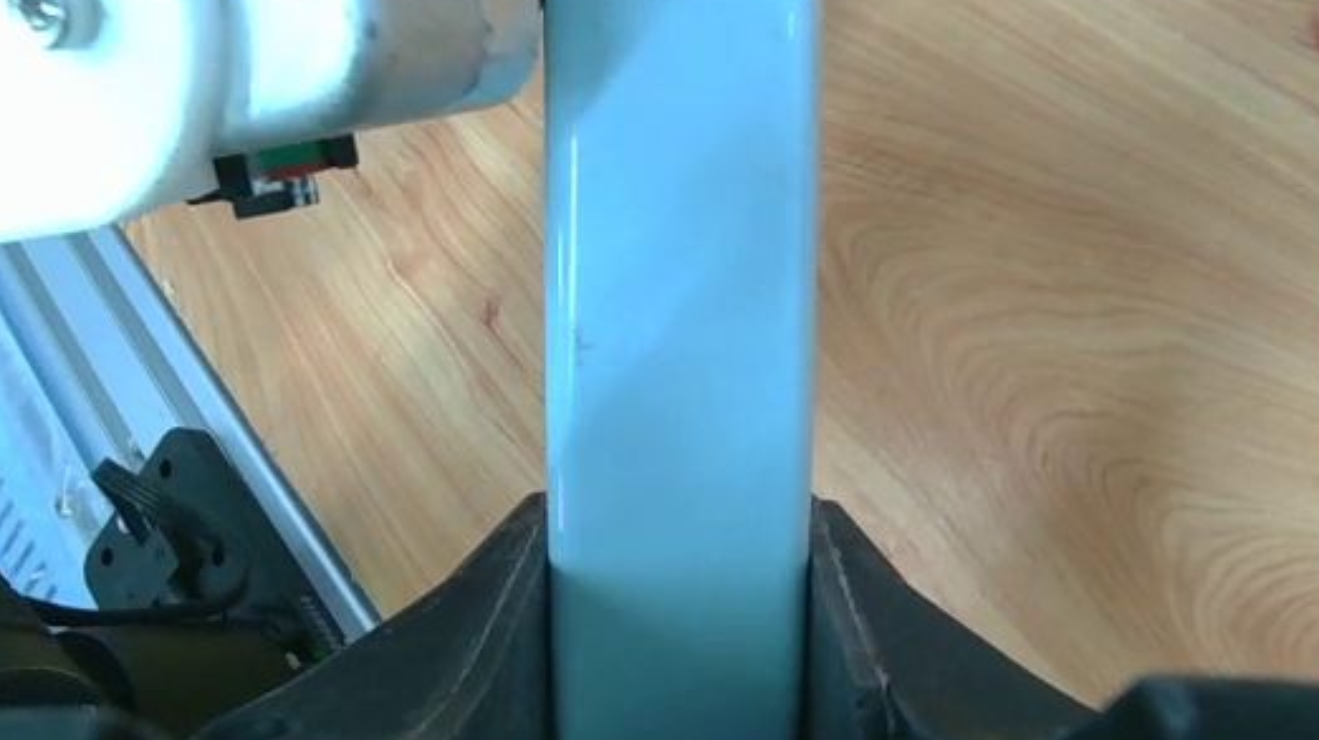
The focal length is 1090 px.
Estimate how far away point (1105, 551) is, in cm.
21.9
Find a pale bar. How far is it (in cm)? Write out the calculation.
Pixel: (675, 256)
Endpoints: (547, 382), (812, 382)
Size in pixels = 812 − 547 = 265 px
Real size ≈ 2.8 cm
Distance = focal length × real size ÷ size in pixels = 1090 × 2.8 ÷ 265 = 11.5 cm
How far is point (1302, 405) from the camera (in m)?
0.20
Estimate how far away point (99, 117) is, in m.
0.07
